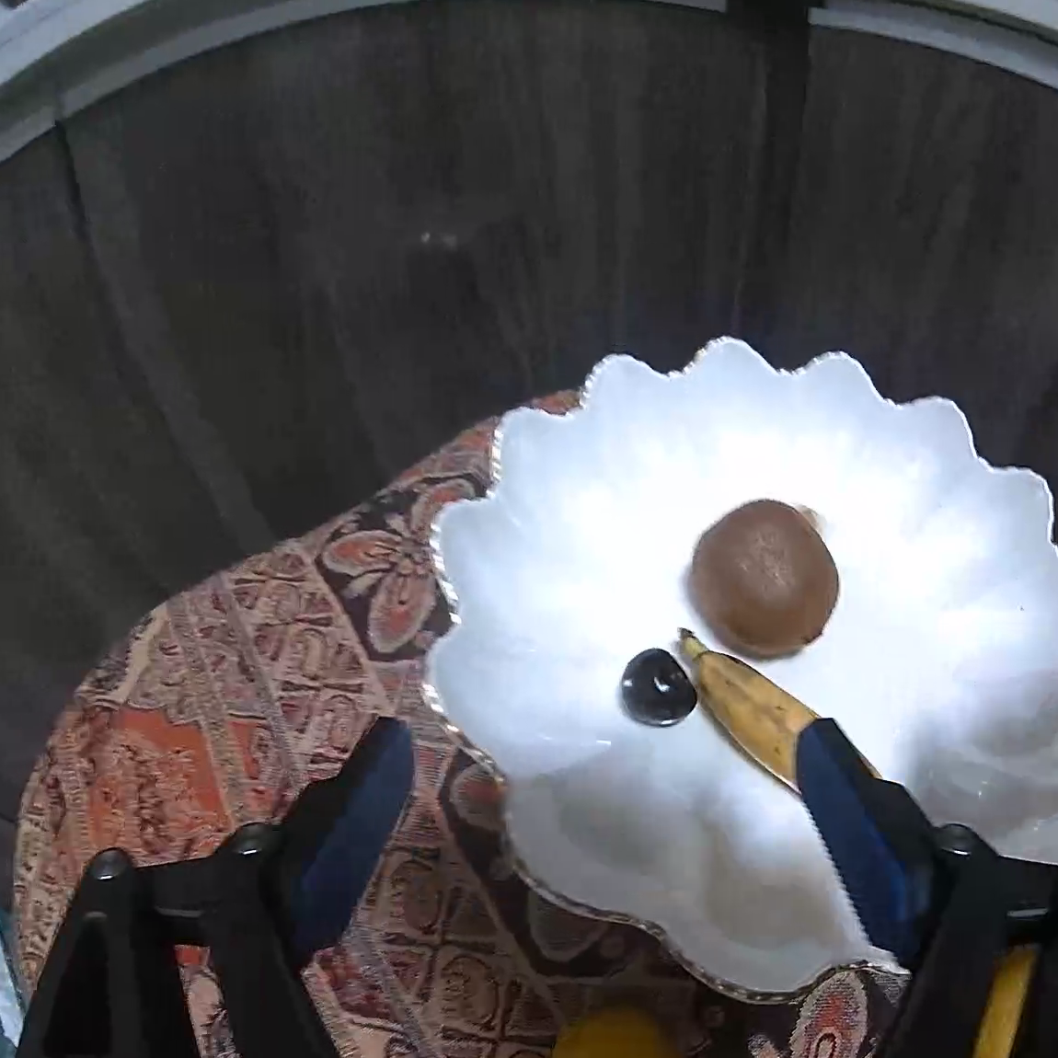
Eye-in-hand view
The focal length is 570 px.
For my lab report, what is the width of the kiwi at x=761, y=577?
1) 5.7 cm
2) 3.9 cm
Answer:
1
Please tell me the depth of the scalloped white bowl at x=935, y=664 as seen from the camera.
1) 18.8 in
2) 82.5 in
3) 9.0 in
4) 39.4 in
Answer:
3
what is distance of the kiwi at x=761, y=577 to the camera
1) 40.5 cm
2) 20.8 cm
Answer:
2
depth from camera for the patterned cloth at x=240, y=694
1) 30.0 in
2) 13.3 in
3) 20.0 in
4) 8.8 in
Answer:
4
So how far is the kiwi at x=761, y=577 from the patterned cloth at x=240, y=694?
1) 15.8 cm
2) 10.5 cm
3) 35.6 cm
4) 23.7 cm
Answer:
4
